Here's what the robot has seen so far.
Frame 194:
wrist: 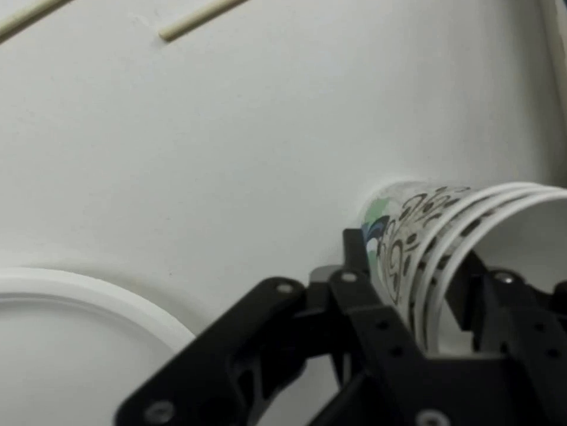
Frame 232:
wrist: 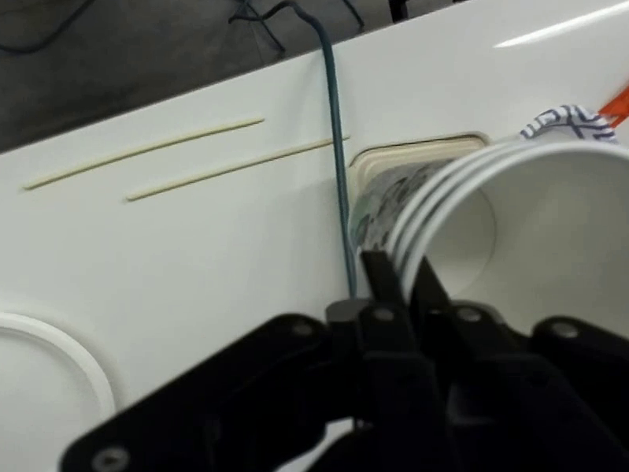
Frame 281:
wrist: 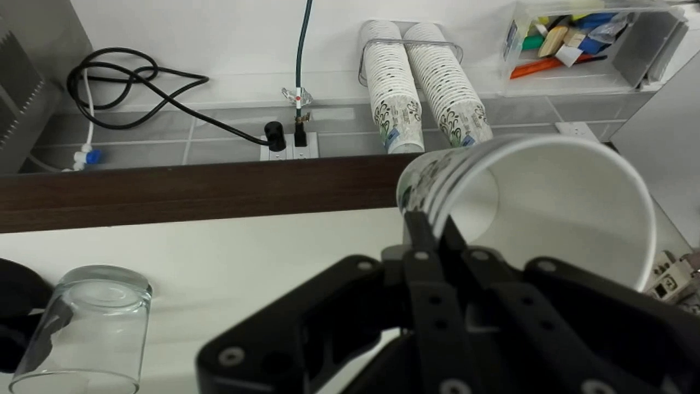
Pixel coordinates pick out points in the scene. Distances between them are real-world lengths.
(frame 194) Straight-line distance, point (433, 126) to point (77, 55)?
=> approximately 201 mm
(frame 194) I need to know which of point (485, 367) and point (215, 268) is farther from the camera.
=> point (215, 268)
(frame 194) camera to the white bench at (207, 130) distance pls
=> approximately 248 mm
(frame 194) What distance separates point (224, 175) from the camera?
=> approximately 254 mm
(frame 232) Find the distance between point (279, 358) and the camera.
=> approximately 110 mm
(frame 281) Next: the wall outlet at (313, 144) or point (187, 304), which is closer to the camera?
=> point (187, 304)
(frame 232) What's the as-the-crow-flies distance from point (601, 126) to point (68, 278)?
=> approximately 565 mm
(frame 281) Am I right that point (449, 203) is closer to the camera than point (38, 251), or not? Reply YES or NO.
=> YES
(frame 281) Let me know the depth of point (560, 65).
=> approximately 1018 mm
